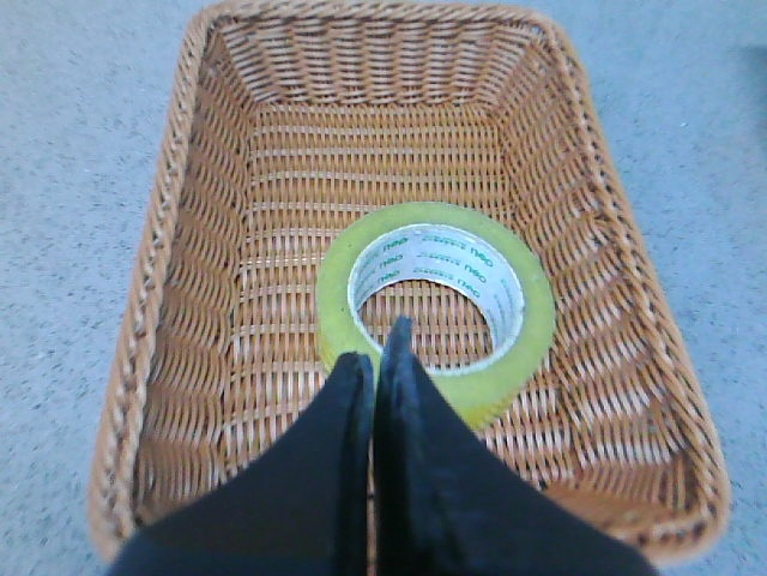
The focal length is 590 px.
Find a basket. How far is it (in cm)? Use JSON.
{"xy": [181, 301], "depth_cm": 27.5}
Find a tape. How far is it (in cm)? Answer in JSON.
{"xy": [527, 348], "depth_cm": 25.5}
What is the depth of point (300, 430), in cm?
8.7
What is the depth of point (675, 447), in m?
0.25
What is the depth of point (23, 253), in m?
0.34
